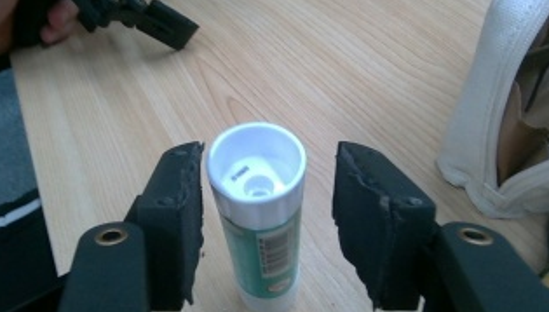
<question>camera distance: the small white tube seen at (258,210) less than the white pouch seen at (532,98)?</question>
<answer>Yes</answer>
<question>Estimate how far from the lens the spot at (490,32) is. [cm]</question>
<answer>Seen from the camera, the spot at (490,32) lies at a depth of 15.1 centimeters.</answer>
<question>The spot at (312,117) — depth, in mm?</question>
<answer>From the lens, the spot at (312,117) is about 234 millimeters away.</answer>
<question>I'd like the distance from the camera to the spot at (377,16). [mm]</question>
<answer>From where the picture was taken, the spot at (377,16) is about 297 millimeters away.</answer>
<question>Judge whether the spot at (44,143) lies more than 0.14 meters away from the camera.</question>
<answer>Yes</answer>
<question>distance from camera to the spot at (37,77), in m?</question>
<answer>Seen from the camera, the spot at (37,77) lies at a depth of 0.269 meters.</answer>
